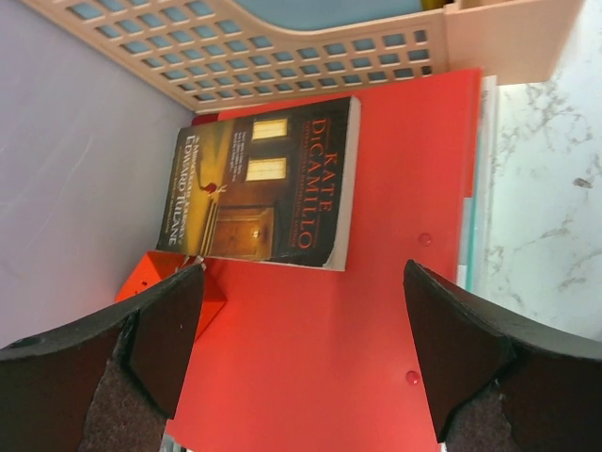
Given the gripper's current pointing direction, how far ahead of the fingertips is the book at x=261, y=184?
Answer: It's 14.0 cm.
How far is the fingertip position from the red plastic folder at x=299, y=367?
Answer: The fingertips are 15.2 cm from the red plastic folder at x=299, y=367.
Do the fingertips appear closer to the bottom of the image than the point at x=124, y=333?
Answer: No.
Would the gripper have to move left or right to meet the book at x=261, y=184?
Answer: It's left for the book at x=261, y=184.
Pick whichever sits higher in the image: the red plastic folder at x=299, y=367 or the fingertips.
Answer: The fingertips are higher in the image.
